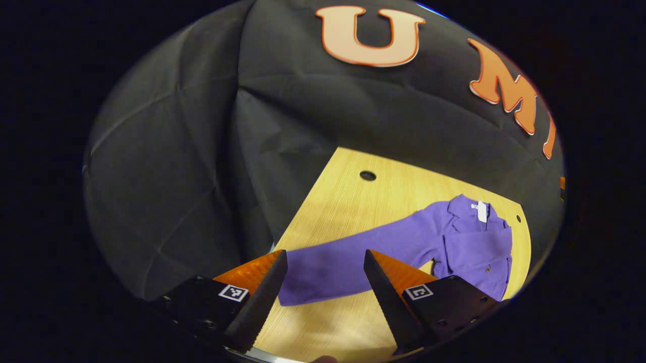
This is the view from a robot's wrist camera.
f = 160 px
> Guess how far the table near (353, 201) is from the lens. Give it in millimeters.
430 mm, roughly.
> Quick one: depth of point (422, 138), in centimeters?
Approximately 47.9 cm.
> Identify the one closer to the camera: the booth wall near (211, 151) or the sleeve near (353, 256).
Going with the sleeve.
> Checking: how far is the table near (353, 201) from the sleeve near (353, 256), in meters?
Straight line: 0.180 m.
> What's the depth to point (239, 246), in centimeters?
Estimated at 66.9 cm.
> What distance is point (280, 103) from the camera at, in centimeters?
Maybe 55.2 cm.
